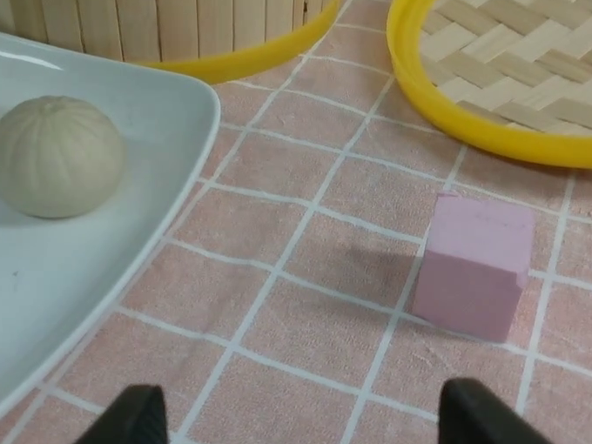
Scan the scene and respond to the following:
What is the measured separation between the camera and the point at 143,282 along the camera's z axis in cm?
29.7

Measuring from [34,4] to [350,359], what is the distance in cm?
23.5

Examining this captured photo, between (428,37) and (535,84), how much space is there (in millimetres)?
66

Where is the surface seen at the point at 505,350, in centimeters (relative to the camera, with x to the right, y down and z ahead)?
(7.4, 4.6, 28.2)

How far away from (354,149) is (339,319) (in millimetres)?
105

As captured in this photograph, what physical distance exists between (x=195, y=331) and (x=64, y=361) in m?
0.046

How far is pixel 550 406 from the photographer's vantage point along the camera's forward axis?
0.264 m

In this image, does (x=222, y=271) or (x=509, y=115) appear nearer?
(x=222, y=271)

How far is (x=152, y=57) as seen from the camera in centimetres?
38.9

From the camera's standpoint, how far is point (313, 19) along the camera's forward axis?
1.409 ft

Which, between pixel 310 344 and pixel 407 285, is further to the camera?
pixel 407 285

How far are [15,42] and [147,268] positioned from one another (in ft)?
0.511

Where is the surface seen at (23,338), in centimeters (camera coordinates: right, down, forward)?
(-9.5, 4.0, 27.1)

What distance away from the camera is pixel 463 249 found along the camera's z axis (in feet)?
0.885

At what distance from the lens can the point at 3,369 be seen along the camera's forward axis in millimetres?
260

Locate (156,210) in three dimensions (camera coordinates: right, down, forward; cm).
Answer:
(-5.6, -0.5, 31.2)

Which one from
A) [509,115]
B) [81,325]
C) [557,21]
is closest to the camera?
[81,325]

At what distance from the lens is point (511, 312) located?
0.896ft

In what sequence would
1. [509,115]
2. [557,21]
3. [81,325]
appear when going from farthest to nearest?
1. [557,21]
2. [509,115]
3. [81,325]

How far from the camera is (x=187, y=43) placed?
0.387 meters

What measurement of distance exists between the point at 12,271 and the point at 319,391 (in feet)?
0.409

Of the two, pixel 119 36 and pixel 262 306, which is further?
pixel 119 36

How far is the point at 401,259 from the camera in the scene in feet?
1.027
